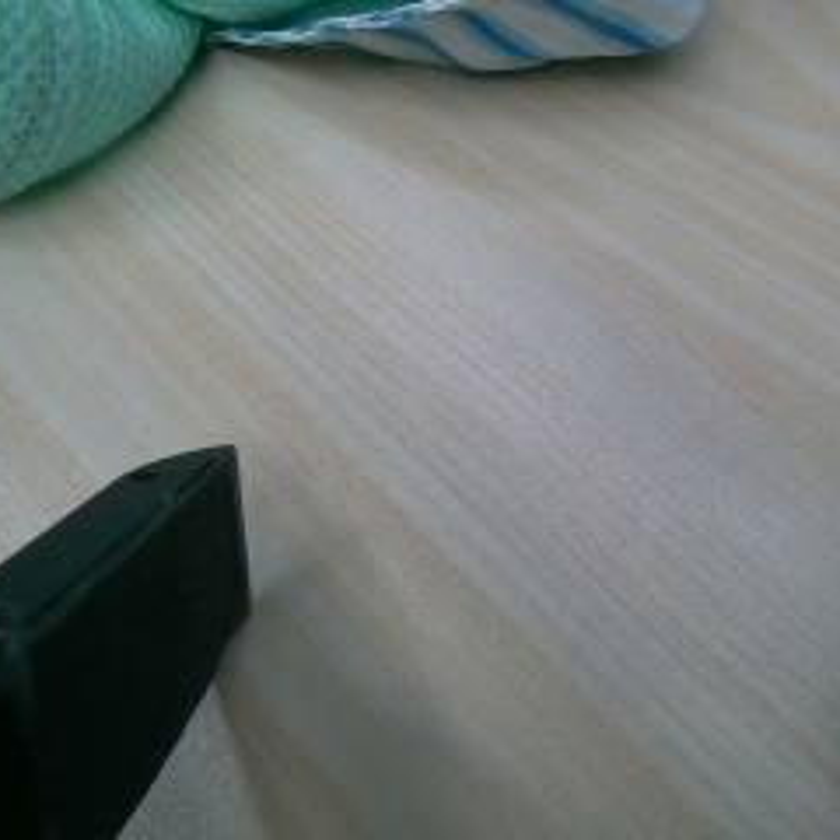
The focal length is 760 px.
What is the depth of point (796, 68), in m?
0.146
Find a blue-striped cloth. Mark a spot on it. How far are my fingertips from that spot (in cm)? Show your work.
Where the fingertips would meet: pixel (587, 464), depth: about 11.2 cm
Blue-striped cloth: pixel (411, 40), depth: about 13.2 cm
Forward = object depth - fingertip depth = 13.2 - 11.2 = 2.0 cm
Right of the fingertips: about -2.9 cm
Down from the fingertips: about -7.3 cm
Straight-line distance = sqrt(forward^2 + right^2 + down^2) = sqrt(2.0^2 + (-2.9)^2 + (-7.3)^2) = 8.1 cm
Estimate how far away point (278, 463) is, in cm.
10.8
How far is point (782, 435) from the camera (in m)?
0.110
